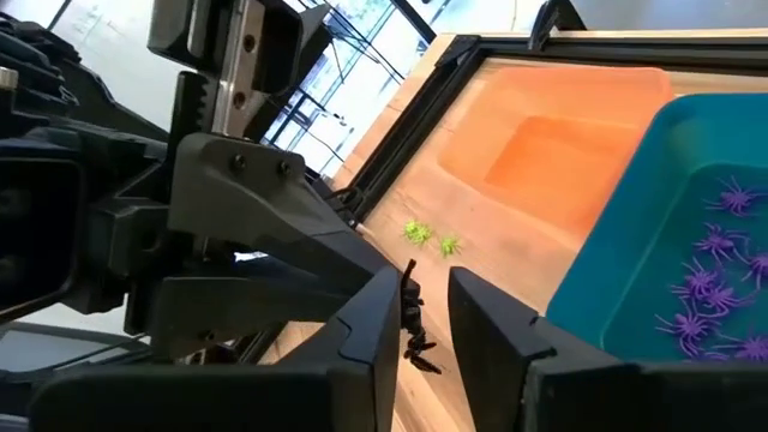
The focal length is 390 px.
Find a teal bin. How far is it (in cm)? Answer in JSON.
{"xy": [702, 148], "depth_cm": 27.2}
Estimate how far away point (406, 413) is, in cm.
36.8
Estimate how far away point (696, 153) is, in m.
0.28
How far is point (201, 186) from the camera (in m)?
0.12
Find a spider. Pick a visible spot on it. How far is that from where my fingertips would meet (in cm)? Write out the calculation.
Where the fingertips would meet: at (429, 282), depth ≈ 10.9 cm
Spider: at (718, 244), depth ≈ 25.4 cm
Ahead = object depth - fingertip depth = 25.4 - 10.9 = 14.5 cm
Right of the fingertips ≈ 20.5 cm
Down from the fingertips ≈ 0.0 cm
Total distance = √(ahead² + right² + down²) = √(14.5² + 20.5² + 0.0²) = 25.1 cm
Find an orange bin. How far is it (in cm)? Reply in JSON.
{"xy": [540, 149], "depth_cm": 40.8}
